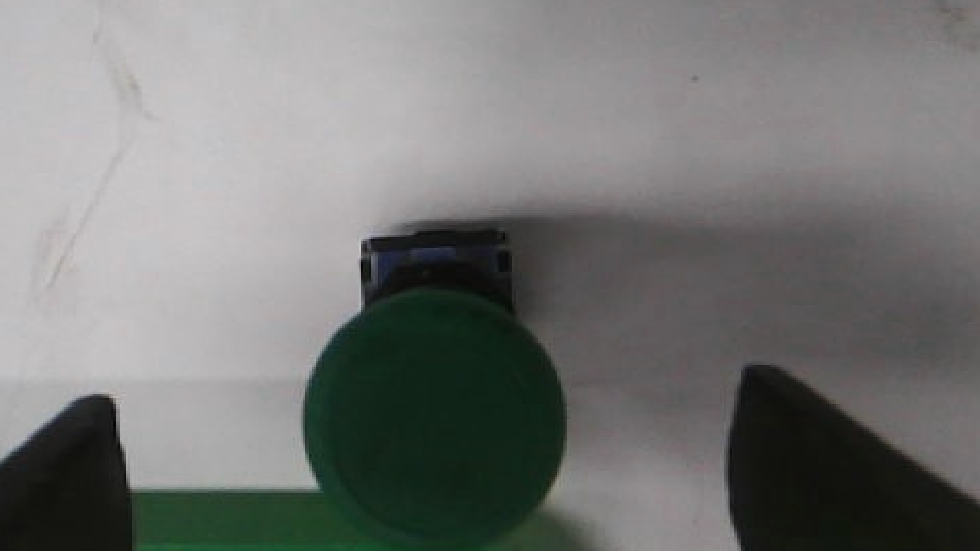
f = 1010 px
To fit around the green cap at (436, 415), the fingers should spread 3.8 centimeters.
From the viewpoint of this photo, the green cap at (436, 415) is 14.8 centimeters away.
